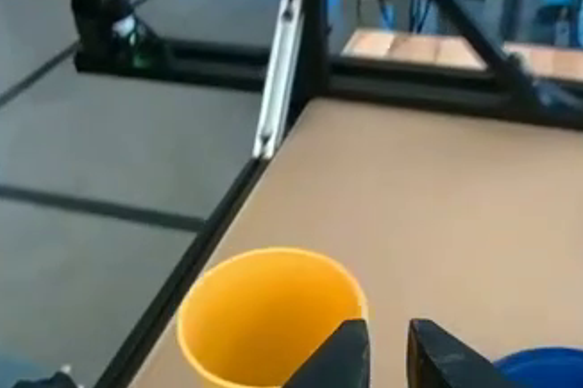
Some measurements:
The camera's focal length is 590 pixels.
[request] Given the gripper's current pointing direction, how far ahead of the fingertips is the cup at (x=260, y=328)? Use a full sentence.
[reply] Measured along the approach axis, the fingertips are short of the cup at (x=260, y=328) by 16.6cm.
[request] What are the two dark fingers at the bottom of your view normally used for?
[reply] Gripping and holding objects
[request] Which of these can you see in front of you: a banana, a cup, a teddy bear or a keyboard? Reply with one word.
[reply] Cup
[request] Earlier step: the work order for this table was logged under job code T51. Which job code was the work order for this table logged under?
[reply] Job code T51
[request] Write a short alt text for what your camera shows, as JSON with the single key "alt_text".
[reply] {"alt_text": "A robot gripper above a tan tabletop with a yellow container and part of a blue object"}
